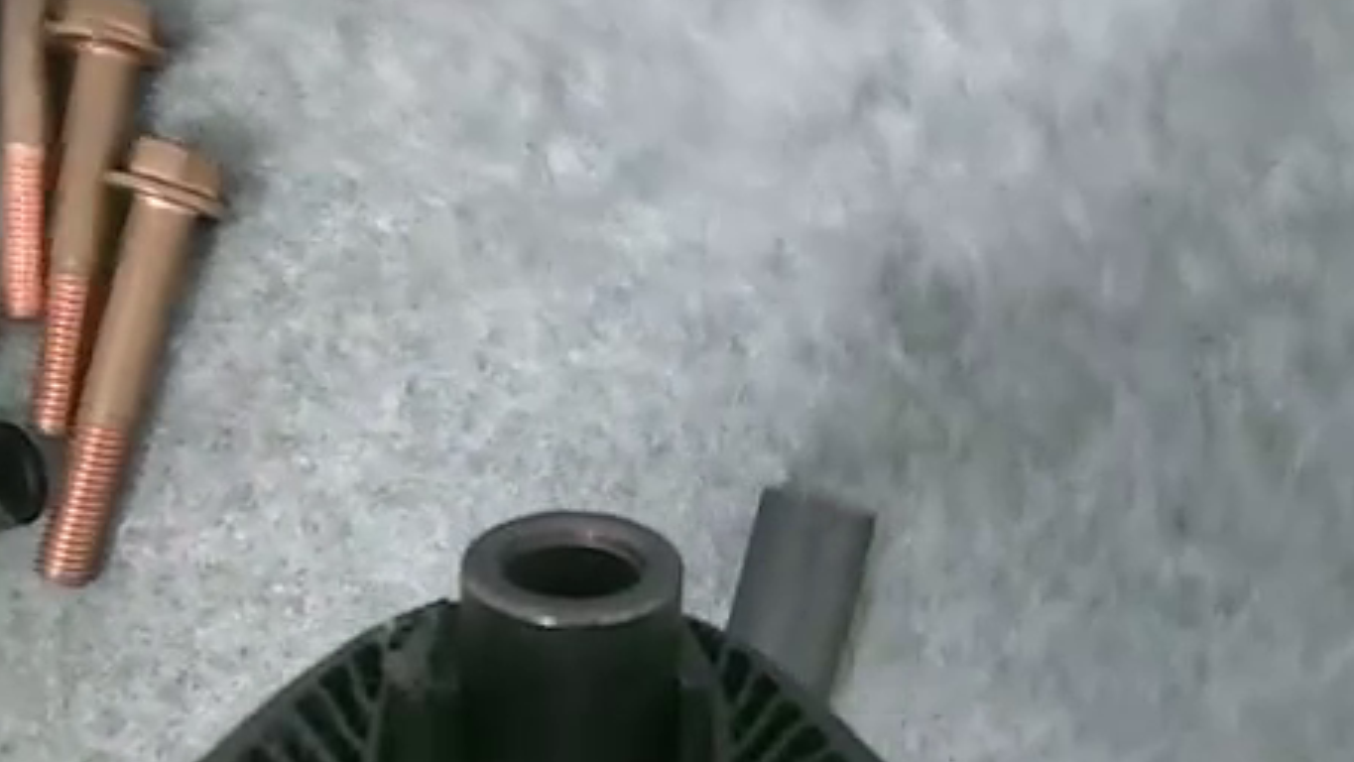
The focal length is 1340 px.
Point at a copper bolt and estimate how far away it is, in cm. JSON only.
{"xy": [171, 177], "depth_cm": 21.8}
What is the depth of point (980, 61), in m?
0.217
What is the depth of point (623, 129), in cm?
22.4
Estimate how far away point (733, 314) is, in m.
0.219
